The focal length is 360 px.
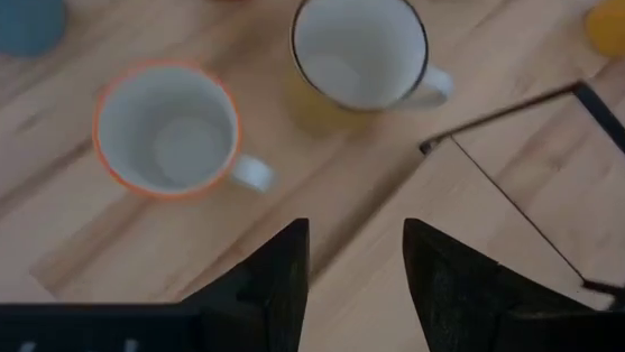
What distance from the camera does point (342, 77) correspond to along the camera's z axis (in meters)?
0.36

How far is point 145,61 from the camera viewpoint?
324mm

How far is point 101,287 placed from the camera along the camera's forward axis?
0.997 ft

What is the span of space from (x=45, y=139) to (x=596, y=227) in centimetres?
55.9

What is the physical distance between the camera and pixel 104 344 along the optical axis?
1.42 inches

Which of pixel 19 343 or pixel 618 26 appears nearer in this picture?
pixel 19 343

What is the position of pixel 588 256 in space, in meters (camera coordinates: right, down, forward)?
(0.311, 0.091, 0.393)

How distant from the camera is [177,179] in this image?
32.0 cm

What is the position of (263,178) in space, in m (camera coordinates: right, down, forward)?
(-0.033, 0.002, 0.245)

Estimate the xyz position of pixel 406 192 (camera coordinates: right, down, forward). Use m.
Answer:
(0.082, 0.014, 0.312)

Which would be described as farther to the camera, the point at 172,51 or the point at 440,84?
the point at 172,51

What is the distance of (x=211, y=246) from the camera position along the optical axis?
0.32 metres

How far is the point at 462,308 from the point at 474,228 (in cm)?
27.8

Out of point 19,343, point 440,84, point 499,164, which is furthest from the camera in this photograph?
point 499,164

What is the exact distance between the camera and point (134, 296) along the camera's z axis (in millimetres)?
308

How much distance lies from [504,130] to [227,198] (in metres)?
0.30

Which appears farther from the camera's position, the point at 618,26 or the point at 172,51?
the point at 618,26

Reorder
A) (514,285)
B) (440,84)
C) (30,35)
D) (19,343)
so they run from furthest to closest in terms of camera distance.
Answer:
(30,35), (440,84), (514,285), (19,343)

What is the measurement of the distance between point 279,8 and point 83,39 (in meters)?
0.17

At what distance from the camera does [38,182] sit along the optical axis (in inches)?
11.88

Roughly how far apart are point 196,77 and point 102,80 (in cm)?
13.6

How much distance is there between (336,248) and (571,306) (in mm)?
288

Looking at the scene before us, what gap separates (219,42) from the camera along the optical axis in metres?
0.34
